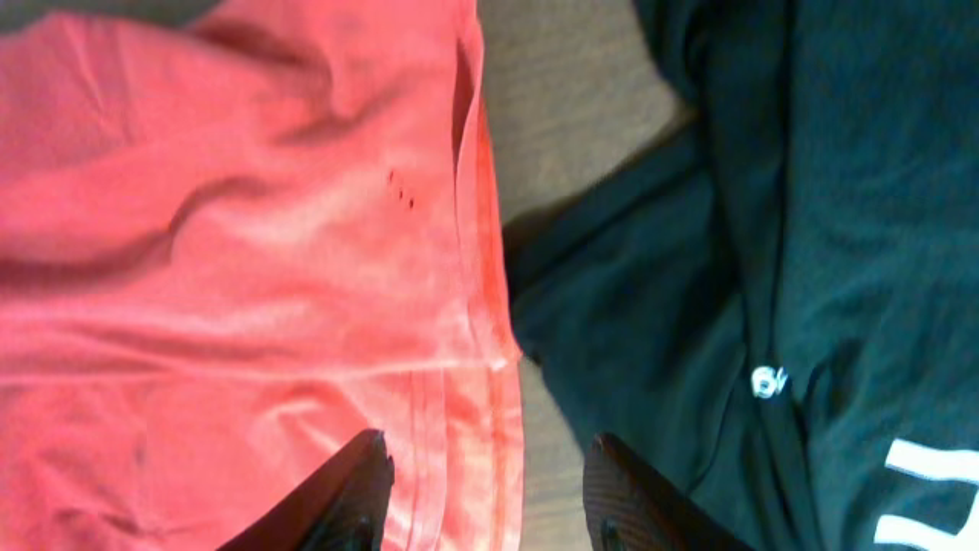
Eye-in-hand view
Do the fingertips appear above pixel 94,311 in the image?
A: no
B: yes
A
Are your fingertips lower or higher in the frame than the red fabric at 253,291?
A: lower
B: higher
A
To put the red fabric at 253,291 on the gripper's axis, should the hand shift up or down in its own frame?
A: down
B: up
A
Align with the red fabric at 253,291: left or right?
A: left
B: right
A
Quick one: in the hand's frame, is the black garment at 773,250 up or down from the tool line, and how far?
0.6 cm up
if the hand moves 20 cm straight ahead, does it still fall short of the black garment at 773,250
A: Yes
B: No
B
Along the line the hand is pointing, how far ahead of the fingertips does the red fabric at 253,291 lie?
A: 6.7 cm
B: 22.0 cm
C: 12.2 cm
C
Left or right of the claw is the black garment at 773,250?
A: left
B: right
B
